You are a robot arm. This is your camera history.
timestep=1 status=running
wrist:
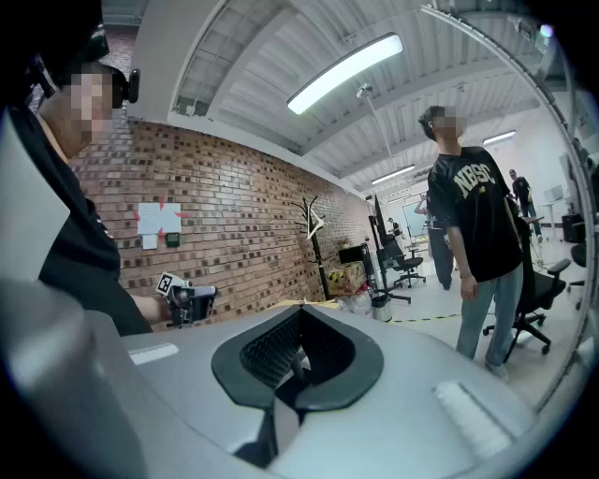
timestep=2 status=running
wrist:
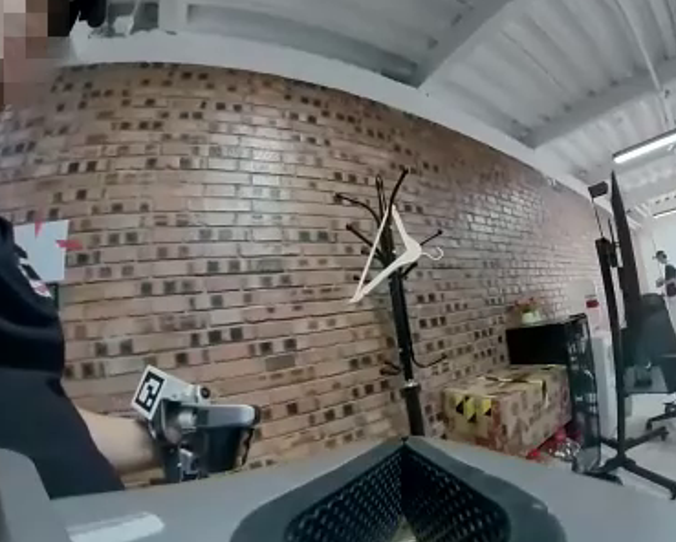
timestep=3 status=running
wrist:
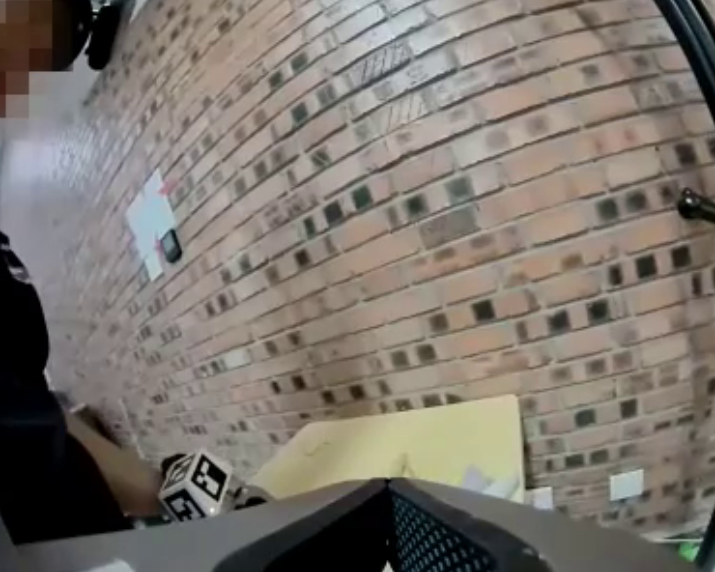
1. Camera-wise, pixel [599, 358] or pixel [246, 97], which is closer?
pixel [599, 358]
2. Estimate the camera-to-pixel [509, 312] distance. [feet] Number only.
1.7
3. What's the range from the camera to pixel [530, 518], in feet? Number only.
0.2
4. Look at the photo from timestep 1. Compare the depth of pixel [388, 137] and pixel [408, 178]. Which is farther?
pixel [408, 178]
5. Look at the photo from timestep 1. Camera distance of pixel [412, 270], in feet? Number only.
7.3
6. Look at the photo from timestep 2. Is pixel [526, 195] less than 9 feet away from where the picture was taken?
yes
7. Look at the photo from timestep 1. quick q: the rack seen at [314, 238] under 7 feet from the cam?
yes
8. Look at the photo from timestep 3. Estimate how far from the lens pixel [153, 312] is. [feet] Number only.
3.4
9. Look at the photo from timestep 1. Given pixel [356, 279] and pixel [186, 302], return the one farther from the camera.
pixel [356, 279]
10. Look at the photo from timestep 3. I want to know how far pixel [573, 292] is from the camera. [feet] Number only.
1.5
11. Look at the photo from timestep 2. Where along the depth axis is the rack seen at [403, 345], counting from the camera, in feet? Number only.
2.8
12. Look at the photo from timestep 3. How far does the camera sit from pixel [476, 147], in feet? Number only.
1.6
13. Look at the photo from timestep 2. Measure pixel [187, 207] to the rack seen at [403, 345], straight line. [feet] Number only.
2.9
